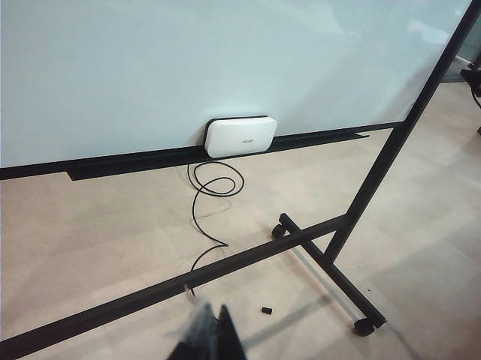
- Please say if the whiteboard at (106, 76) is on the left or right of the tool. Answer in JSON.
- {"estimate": "left"}
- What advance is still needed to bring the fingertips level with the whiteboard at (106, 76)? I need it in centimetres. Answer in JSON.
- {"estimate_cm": 34.6}
